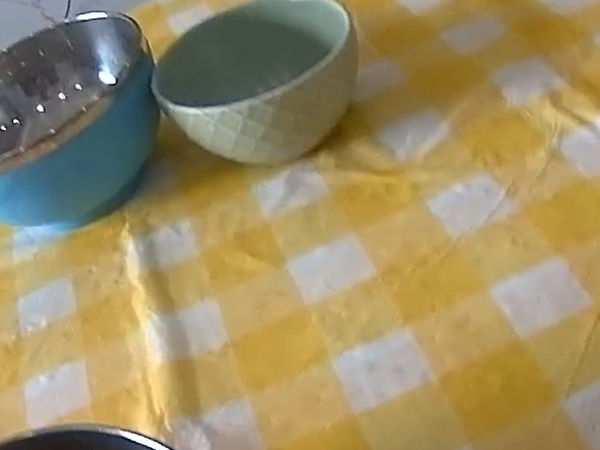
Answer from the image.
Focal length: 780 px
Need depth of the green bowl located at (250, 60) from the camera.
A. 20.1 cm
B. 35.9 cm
B

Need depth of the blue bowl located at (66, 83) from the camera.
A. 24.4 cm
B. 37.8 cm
B

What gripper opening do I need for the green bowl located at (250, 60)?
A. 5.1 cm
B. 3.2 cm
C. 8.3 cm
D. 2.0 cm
C

